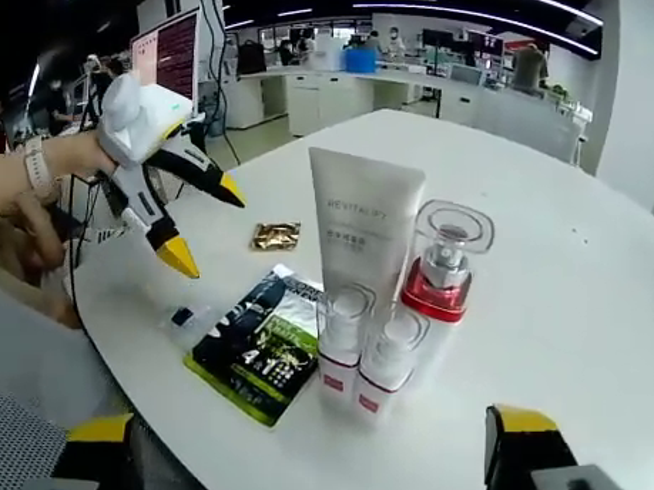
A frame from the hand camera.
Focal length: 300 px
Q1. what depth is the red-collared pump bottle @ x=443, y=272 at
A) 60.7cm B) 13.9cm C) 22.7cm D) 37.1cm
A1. B)

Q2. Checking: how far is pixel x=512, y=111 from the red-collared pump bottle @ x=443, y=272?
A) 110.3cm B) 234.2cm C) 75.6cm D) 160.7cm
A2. D)

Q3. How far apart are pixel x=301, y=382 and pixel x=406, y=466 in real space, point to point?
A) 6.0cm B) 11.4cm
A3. B)

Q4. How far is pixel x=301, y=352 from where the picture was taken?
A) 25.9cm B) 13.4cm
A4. A)

